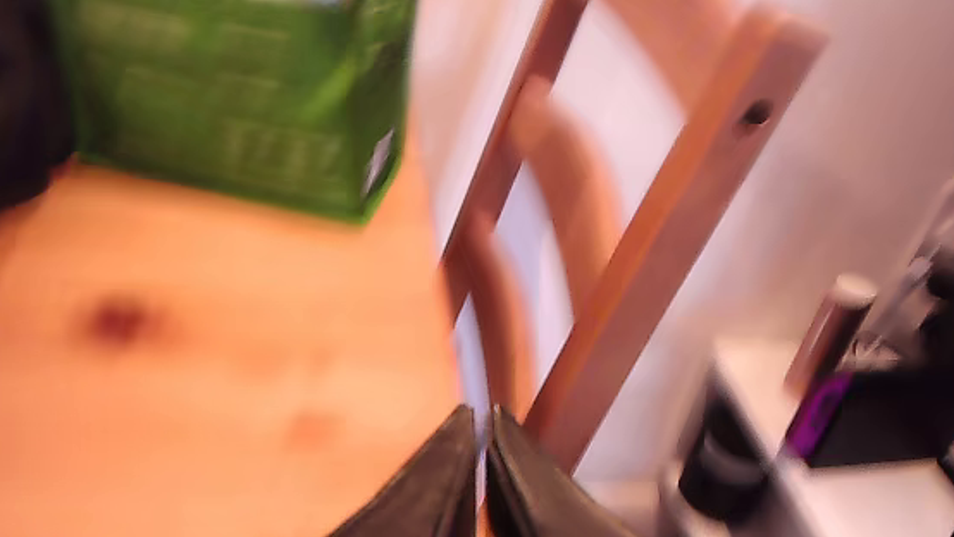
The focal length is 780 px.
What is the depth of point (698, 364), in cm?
104.3
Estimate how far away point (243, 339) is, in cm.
36.6
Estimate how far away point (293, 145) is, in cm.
43.4
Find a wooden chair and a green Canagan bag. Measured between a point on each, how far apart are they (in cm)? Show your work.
Wooden chair: pixel (691, 198), depth ~ 37.6 cm
Green Canagan bag: pixel (235, 38), depth ~ 40.4 cm
Gap across the image ~ 24.3 cm
Depth gap = 40.4 - 37.6 = 2.8 cm
Straight-line distance = sqrt(gap across the image**2 + depth gap**2) = sqrt(24.3**2 + 2.8**2) = 24.5 cm
